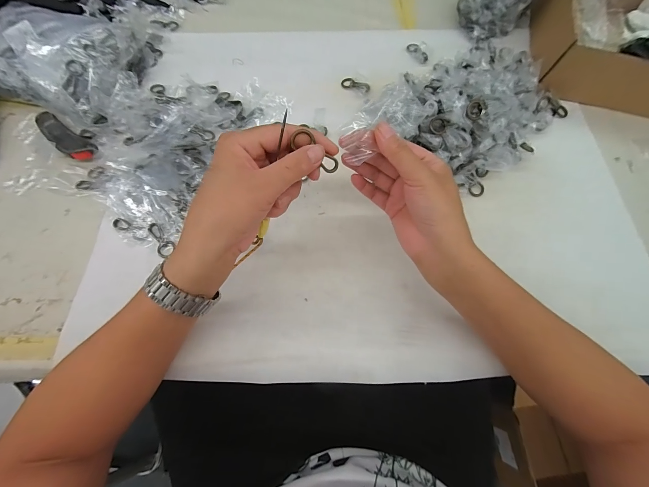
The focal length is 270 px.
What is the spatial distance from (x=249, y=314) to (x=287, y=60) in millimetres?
431

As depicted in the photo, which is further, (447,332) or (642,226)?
(642,226)

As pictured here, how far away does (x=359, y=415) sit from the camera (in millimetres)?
467

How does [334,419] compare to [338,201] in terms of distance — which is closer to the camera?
[338,201]

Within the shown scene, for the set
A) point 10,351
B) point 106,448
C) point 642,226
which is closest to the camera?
point 106,448

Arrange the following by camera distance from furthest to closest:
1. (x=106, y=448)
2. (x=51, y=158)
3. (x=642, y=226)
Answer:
1. (x=51, y=158)
2. (x=642, y=226)
3. (x=106, y=448)

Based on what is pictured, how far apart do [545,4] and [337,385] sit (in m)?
0.740

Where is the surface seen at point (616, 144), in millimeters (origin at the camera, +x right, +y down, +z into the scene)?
(439, -149, 411)

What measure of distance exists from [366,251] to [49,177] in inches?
18.49

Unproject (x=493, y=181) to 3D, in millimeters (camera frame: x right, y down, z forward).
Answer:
(238, -87, 385)

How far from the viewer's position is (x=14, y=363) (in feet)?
0.997

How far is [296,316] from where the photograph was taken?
0.322m

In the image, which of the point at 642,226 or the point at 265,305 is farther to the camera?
the point at 642,226

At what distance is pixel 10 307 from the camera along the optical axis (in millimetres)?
325

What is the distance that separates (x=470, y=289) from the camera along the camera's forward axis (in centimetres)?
25.0

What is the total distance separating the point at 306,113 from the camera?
17.18 inches

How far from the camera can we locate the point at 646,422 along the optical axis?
0.230 meters

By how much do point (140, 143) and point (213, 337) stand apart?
29.7cm

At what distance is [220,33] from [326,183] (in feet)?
1.262

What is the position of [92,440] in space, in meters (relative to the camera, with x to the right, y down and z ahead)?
(-0.198, 0.168, 0.233)

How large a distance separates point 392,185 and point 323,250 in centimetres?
11.7

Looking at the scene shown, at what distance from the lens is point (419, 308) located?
1.065ft

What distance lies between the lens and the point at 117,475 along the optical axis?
0.747 m
